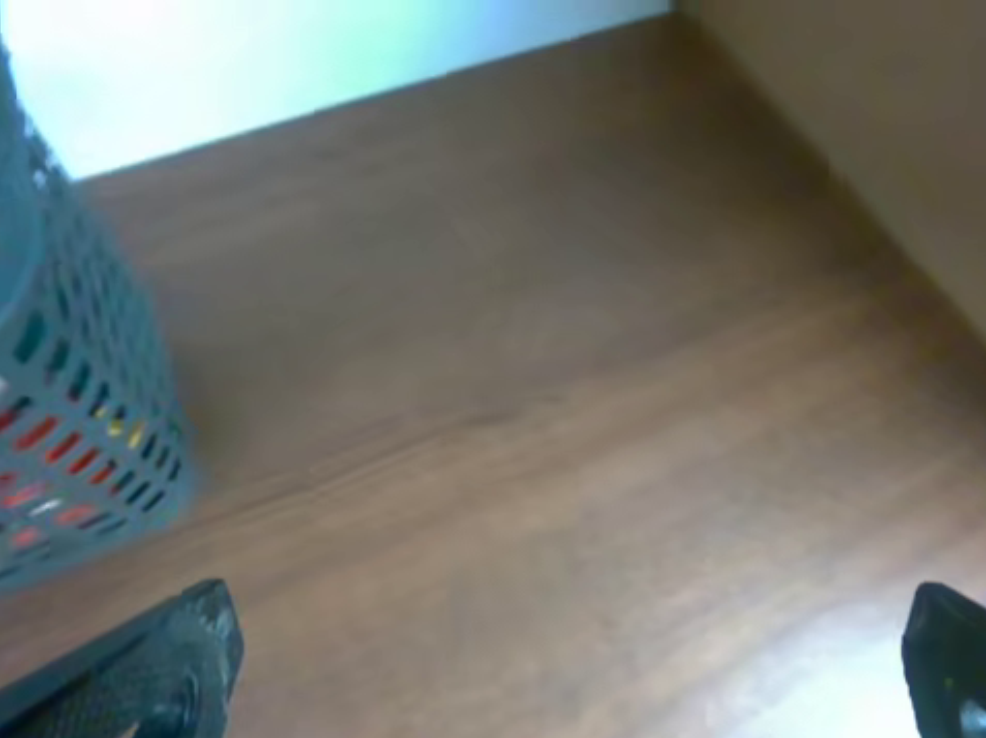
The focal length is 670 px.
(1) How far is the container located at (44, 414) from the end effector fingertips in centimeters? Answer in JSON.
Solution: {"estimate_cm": 34.7}
